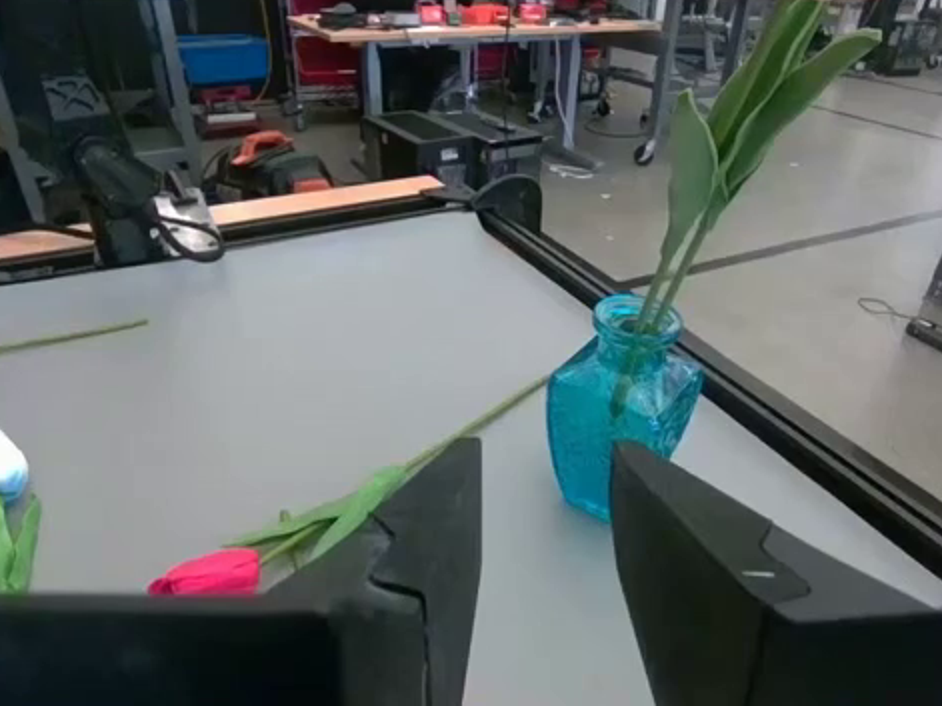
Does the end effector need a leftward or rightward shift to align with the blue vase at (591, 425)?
Right.
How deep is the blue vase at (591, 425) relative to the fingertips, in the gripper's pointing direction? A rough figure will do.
21 cm.
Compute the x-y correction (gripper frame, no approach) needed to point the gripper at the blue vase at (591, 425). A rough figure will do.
Right 4 cm; down 10 cm.
